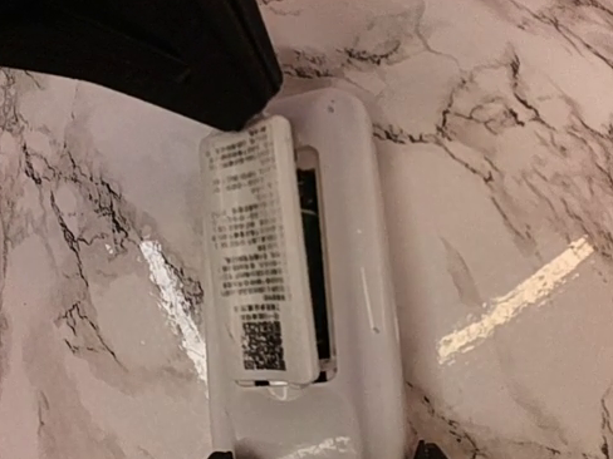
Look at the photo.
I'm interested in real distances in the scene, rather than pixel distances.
[request] distance between pixel (81, 63) and pixel (127, 286)?
[reply] 0.081 meters.
[request] Is pixel (81, 63) at less than 0.11 meters from the camera?
[reply] Yes.
[request] which one closer to camera, pixel (396, 453) or pixel (371, 103)?
[reply] Pixel (396, 453).
[request] Is the camera more than 0.068 meters away from pixel (127, 286)?
[reply] Yes.
